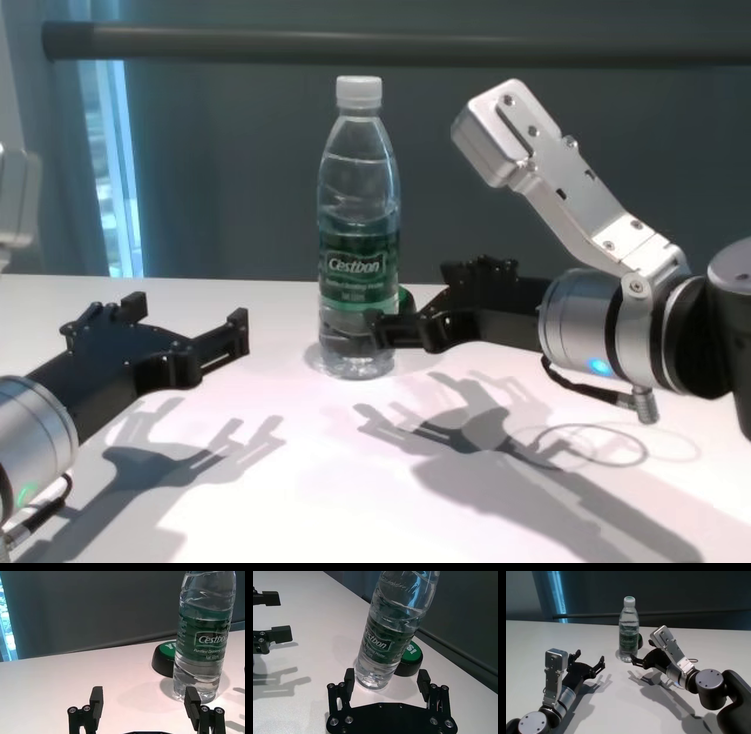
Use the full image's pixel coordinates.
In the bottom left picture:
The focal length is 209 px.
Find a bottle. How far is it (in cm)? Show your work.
Pixel: (205, 615)
Endpoints: (179, 604), (232, 612)
Size in pixels = sqrt((232 - 179)^2 + (612 - 604)^2) = 54 px
Real size: about 6.1 cm
Depth = focal length * real size / size in pixels = 209 * 6.1 / 54 = 23.6 cm
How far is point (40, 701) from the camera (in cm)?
29.0
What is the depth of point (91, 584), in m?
0.806
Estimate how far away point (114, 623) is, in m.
0.895
